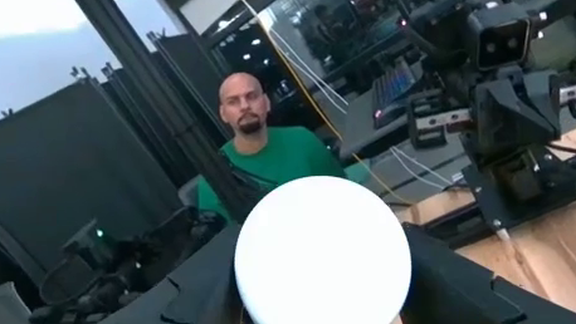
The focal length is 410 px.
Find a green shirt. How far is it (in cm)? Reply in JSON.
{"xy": [296, 157], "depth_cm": 145.3}
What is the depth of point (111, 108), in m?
2.427
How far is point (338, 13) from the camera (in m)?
3.332
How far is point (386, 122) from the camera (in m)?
1.077
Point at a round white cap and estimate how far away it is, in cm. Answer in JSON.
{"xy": [323, 260], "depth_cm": 8.1}
